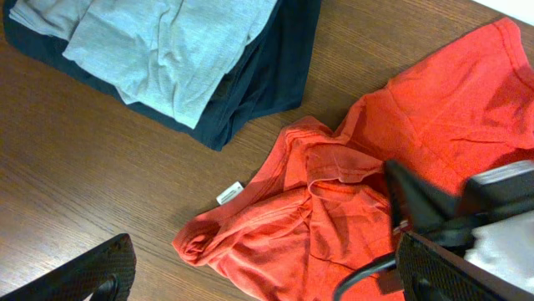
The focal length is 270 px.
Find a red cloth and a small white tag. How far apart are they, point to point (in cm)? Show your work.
Red cloth: at (301, 229), depth ≈ 30.5 cm
Small white tag: at (234, 189), depth ≈ 31.4 cm
Gap across the image ≈ 8.8 cm
Depth gap = 31.4 - 30.5 = 0.9 cm
Total distance = sqrt(gap across the image^2 + depth gap^2) = sqrt(8.8^2 + 0.9^2) = 8.8 cm
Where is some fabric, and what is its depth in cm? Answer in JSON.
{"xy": [260, 89], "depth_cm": 28.6}
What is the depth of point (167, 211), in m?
0.32
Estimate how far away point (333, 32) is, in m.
0.30
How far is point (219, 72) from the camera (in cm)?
24.4
